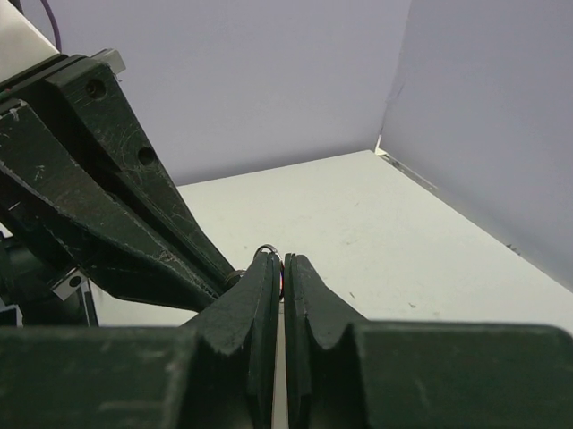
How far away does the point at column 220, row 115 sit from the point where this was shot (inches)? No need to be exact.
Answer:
about 30 inches
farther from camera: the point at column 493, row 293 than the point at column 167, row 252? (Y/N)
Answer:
Y
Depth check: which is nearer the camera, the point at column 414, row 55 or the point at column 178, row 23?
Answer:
the point at column 178, row 23
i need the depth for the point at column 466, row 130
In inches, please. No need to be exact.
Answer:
about 32 inches
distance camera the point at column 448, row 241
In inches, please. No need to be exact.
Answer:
about 29 inches
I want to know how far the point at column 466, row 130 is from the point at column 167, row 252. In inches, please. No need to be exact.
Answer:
about 31 inches
